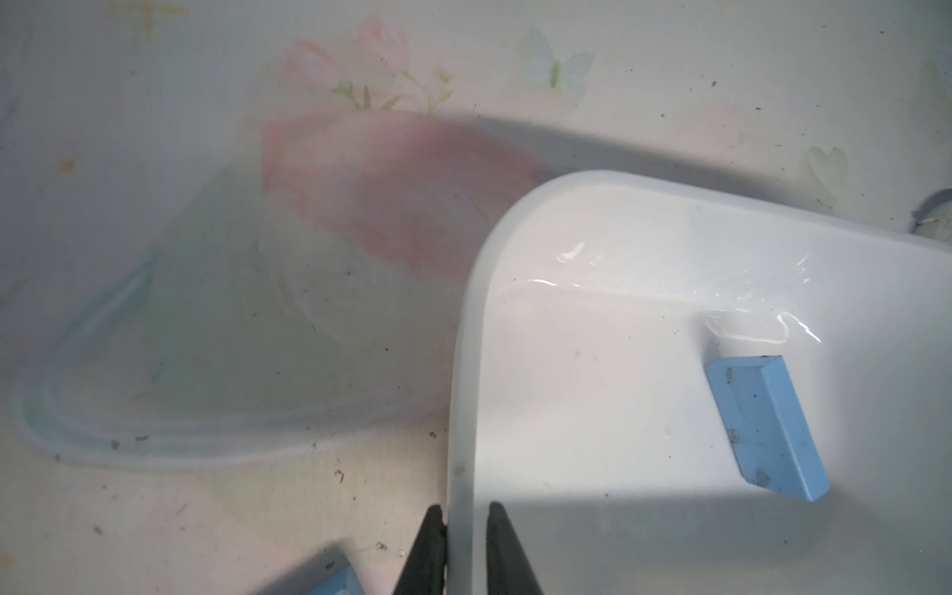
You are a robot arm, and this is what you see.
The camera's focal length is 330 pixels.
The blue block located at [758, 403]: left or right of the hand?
right
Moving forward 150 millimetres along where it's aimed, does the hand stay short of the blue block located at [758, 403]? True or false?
false
